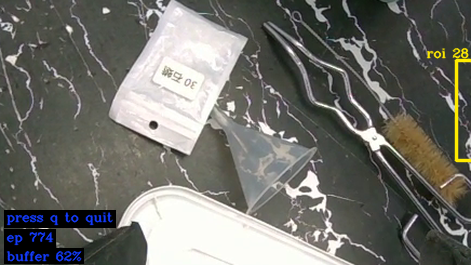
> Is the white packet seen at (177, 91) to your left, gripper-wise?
yep
